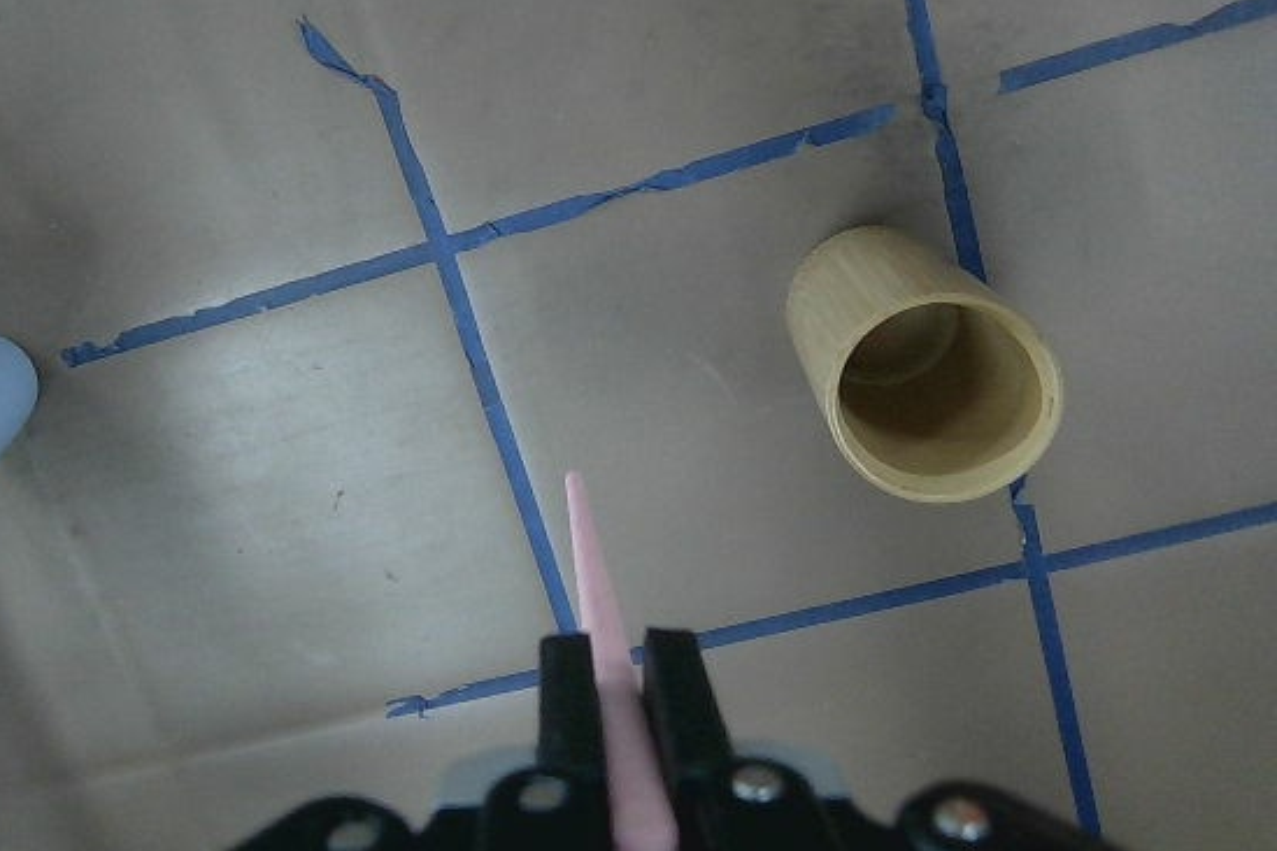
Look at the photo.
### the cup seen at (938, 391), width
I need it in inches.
~3.1 inches.

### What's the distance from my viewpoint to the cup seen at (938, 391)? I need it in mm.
~481 millimetres.

